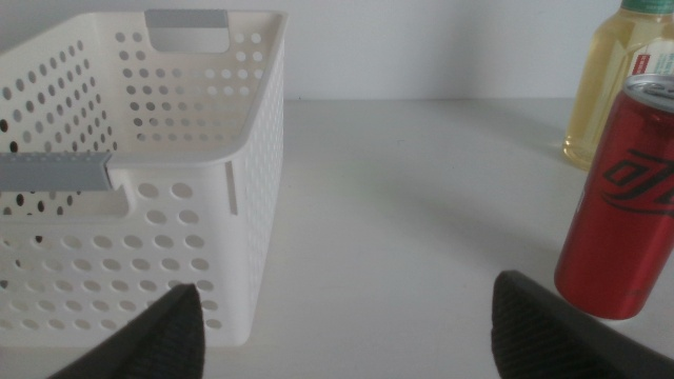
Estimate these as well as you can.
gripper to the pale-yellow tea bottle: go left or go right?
Right
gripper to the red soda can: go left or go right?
Right
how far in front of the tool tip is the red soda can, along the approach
5.6 in
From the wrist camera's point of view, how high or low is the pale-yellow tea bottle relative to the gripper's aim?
1.8 in up
